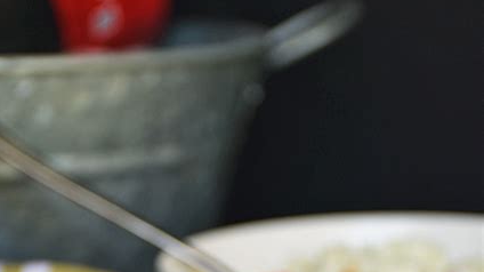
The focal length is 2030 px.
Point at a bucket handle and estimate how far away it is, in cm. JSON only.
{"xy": [311, 31], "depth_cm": 91.2}
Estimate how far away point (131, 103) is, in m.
0.795
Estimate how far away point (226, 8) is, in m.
1.035
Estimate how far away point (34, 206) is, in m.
0.809
